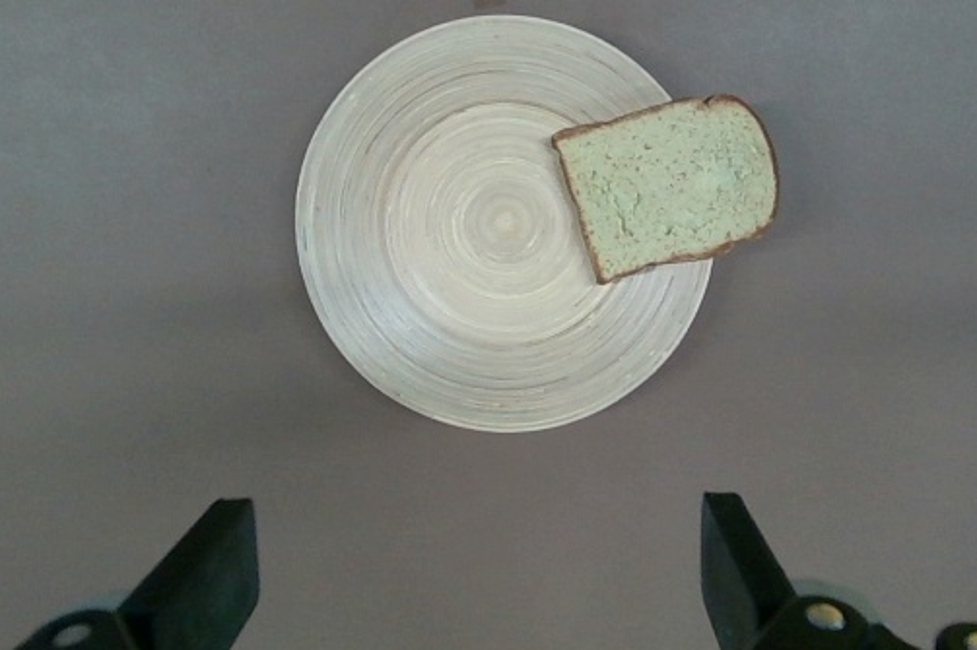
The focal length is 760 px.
**Question:** Is the bread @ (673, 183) too big across to fit between gripper fingers set to 8 cm?
1) Yes
2) No
**Answer:** 1

**Question:** The bread is the target. Which way does the plate @ (443, 260) have to move in the image to reach it, right or left?
1) right
2) left
**Answer:** 1

